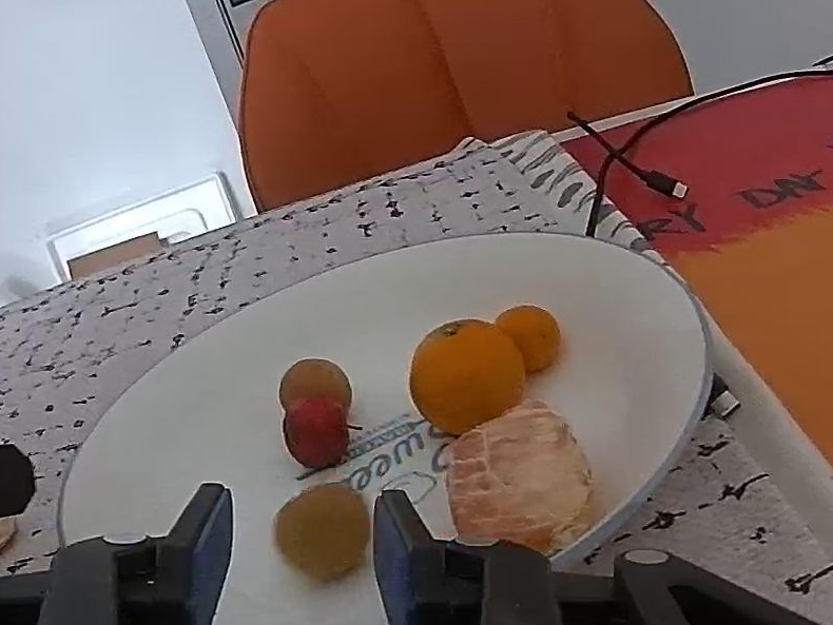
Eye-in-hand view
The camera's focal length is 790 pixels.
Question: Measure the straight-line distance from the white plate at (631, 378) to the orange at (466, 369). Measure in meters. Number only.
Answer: 0.051

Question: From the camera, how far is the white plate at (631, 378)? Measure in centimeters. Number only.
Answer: 21.8

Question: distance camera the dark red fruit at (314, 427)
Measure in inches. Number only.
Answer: 10.2

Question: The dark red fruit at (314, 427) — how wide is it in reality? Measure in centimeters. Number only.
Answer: 2.1

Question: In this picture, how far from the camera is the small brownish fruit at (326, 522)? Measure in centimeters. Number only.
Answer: 22.0

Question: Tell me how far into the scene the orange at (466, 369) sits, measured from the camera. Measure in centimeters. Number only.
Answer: 24.0

